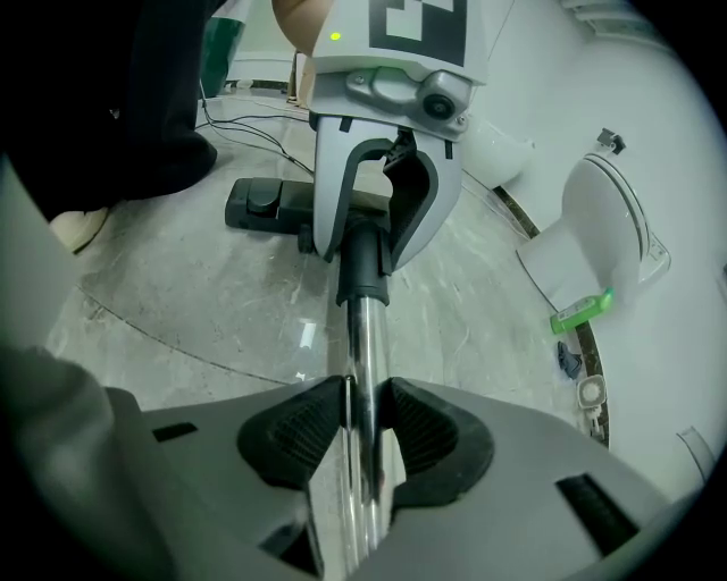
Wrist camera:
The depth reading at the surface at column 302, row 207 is 16.5 cm.
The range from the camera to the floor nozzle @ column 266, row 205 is 15.2 cm.
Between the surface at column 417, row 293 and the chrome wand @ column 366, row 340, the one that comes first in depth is the chrome wand @ column 366, row 340.
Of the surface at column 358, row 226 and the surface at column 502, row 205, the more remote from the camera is the surface at column 502, row 205.
